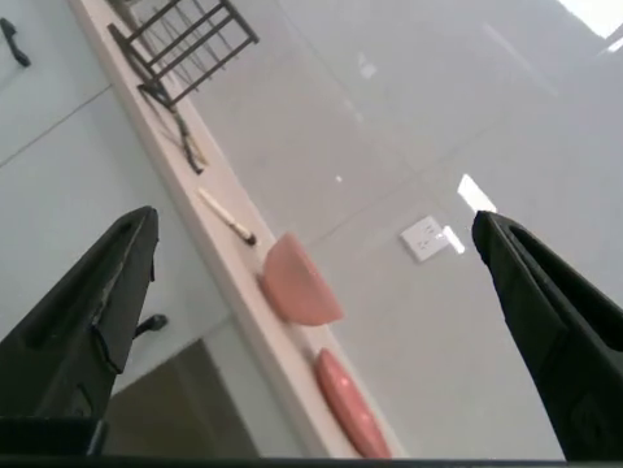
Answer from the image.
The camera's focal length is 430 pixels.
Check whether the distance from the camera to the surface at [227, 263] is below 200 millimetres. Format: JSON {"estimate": false}
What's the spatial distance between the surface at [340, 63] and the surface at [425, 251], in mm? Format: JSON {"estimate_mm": 602}
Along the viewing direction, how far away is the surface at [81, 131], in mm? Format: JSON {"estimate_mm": 602}
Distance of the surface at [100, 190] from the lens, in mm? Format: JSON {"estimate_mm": 567}
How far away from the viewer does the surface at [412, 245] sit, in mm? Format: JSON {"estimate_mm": 1068}
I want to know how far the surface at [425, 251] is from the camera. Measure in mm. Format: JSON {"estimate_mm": 1057}
